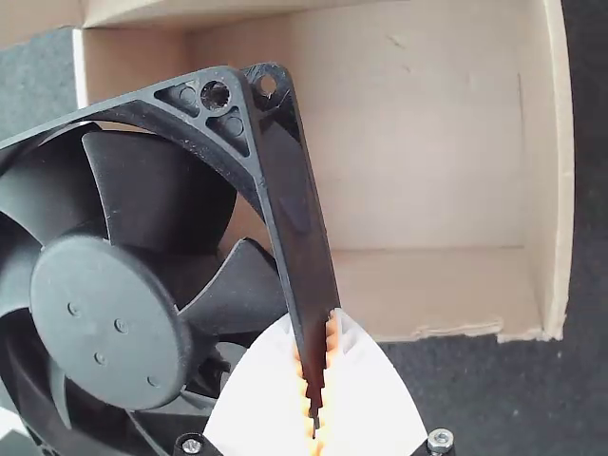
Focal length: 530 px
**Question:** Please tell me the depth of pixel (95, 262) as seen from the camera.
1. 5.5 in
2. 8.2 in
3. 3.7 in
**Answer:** 1. 5.5 in

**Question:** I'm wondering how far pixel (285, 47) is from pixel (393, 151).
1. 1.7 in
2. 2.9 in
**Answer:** 2. 2.9 in

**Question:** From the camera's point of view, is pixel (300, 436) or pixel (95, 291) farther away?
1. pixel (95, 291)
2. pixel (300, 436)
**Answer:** 1. pixel (95, 291)

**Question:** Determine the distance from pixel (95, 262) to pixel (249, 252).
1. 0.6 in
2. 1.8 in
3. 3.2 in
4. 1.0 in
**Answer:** 2. 1.8 in

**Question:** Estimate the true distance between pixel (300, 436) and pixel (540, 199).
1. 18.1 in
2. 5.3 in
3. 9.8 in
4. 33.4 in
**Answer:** 2. 5.3 in

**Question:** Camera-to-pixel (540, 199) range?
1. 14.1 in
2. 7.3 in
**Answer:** 2. 7.3 in

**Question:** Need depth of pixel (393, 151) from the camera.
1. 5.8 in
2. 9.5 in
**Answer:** 2. 9.5 in

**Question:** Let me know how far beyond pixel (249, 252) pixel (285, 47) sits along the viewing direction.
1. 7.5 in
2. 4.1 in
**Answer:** 2. 4.1 in

